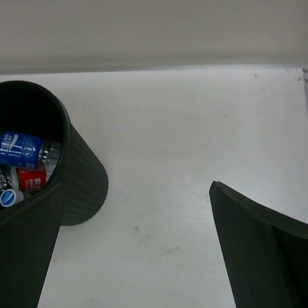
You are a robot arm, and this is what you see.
Question: Straight-line distance, the red-labelled bottle near <36, 176> to the blue-labelled bottle near <15, 150>? Report lengths in cm. Just the number.
Answer: 7.3

Question: Between the bin near <87, 186> and point <135, 56>, how far is it? Report lengths in cm. Just the number.
Answer: 41.7

Question: distance from camera to the blue-labelled bottle near <15, 150>? Report lengths in cm. Just the number.
Answer: 43.2

Question: How far off is the red-labelled bottle near <36, 176> from whoever took this picture? Report lengths in cm. Just the number.
Answer: 48.2

Question: Is the bin near <87, 186> nearer than 20 centimeters to the camera or not? Yes or no?
Answer: No.

Question: Which has the larger depth value, point <287, 143> or point <182, 89>?
Answer: point <182, 89>

Question: Is the distance from the camera to point <72, 35> smaller than the distance from the camera to point <195, 292>? Yes or no?
Answer: No.

